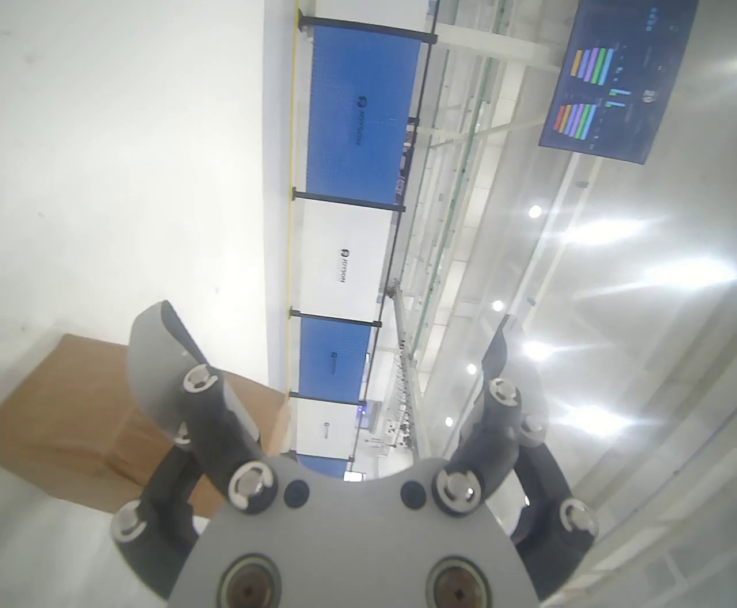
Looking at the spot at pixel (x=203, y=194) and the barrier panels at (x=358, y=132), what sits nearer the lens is the spot at pixel (x=203, y=194).
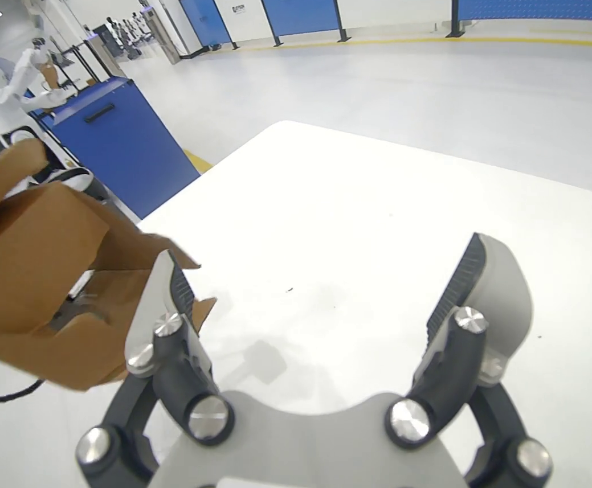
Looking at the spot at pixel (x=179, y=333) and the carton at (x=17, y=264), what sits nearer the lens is the spot at pixel (x=179, y=333).
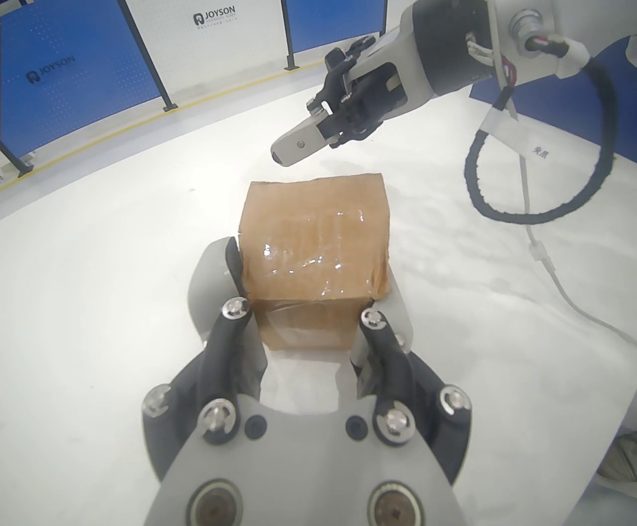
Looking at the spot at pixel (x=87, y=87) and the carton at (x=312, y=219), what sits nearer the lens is the carton at (x=312, y=219).
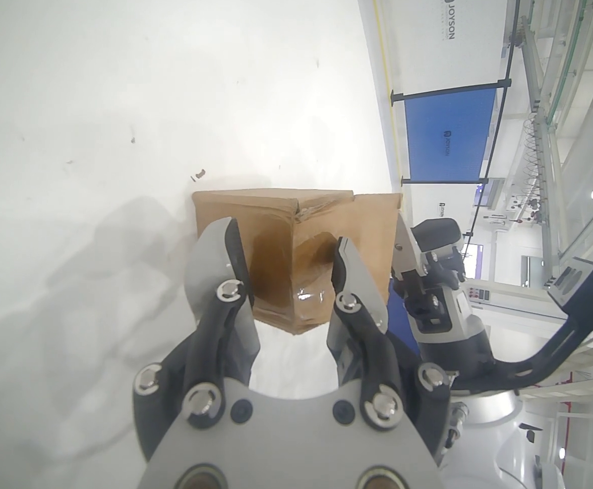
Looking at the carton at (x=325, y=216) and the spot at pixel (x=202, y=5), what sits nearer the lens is the carton at (x=325, y=216).
